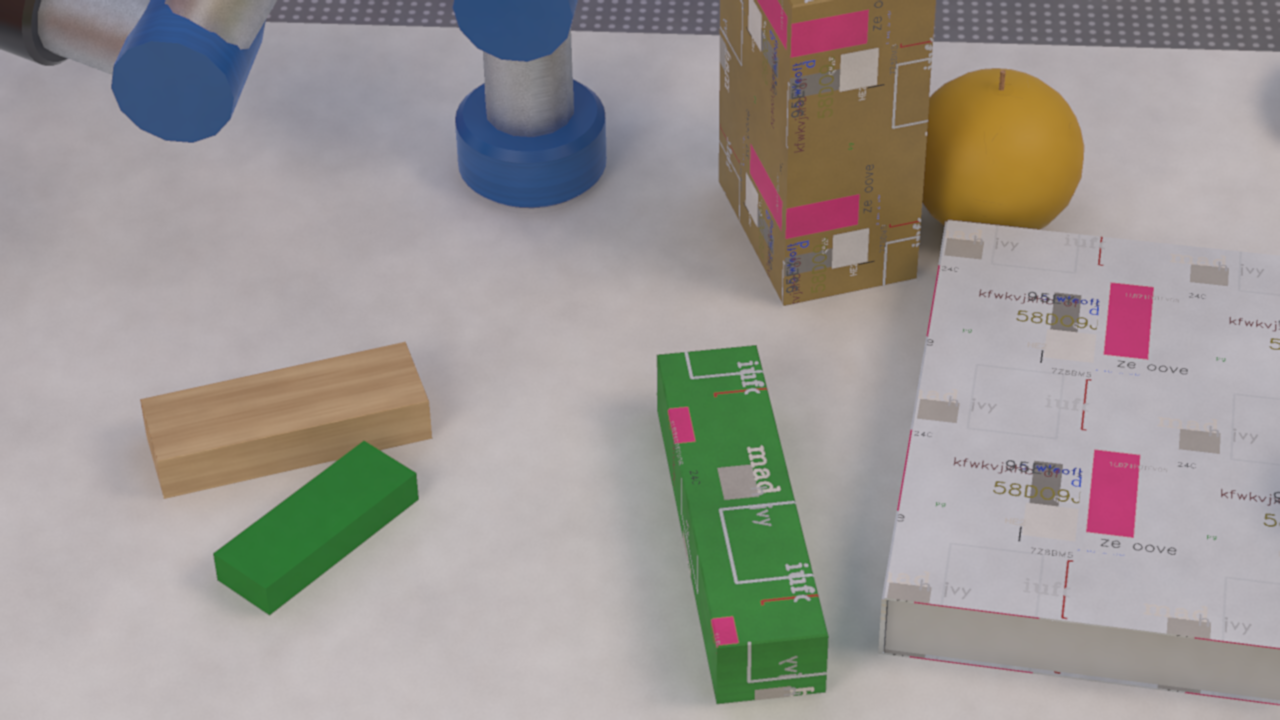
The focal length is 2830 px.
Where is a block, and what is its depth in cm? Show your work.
Location: (285, 419)
Edge pixels: (150, 449), (423, 388)
Apparent size = sqrt((423 - 150)**2 + (449 - 388)**2) = 280 px
True size ~ 12.2 cm
Distance from the camera = focal length * true size / apparent size = 2830 * 12.2 / 280 = 123.3 cm
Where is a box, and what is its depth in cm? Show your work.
Location: (740, 527)
Edge pixels: (682, 535), (797, 512)
Apparent size = sqrt((797 - 682)**2 + (535 - 512)**2) = 117 px
True size ~ 4.9 cm
Distance from the camera = focal length * true size / apparent size = 2830 * 4.9 / 117 = 118.5 cm
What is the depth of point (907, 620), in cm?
114.9
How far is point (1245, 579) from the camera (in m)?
1.145
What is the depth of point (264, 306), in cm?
133.1
